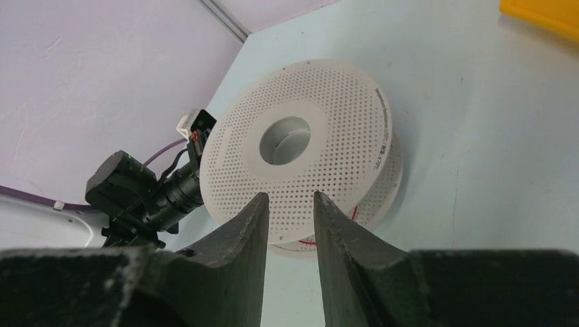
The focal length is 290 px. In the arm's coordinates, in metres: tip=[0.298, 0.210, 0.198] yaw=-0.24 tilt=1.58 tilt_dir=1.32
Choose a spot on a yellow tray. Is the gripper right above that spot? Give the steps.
Yellow tray: at (554, 13)
Where the gripper would land: (422, 286)
Error right in the image ≈ 0.185 m
Error up in the image ≈ 0.179 m
Image right, in the arm's axes = (cos(yaw), sin(yaw)) = (cos(-0.24), sin(-0.24)) = (0.971, -0.238)
Image up, in the arm's axes = (-sin(yaw), cos(yaw)) = (0.238, 0.971)
Move = error right × image right + error up × image up = 0.185 × (0.971, -0.238) + 0.179 × (0.238, 0.971) = (0.222, 0.130) m
Target = tip + move = (0.298, 0.210) + (0.222, 0.130) = (0.520, 0.340) m
Length of the move = √(0.222² + 0.130²) = 0.257 m
Lined up (within 0.02 m)? 0.257 ≥ 0.02, so no
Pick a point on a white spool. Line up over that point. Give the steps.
White spool: at (288, 139)
Where the gripper would land: (422, 286)
Error right in the image ≈ -0.060 m
Error up in the image ≈ 0.130 m
Image right, in the arm's axes = (cos(yaw), sin(yaw)) = (cos(-0.24), sin(-0.24)) = (0.971, -0.238)
Image up, in the arm's axes = (-sin(yaw), cos(yaw)) = (0.238, 0.971)
Move = error right × image right + error up × image up = -0.060 × (0.971, -0.238) + 0.130 × (0.238, 0.971) = (-0.027, 0.141) m
Target = tip + move = (0.298, 0.210) + (-0.027, 0.141) = (0.271, 0.351) m
Length of the move = √((-0.027)² + 0.141²) = 0.144 m
Lined up already (within 0.02 m)? 0.144 ≥ 0.02, so no
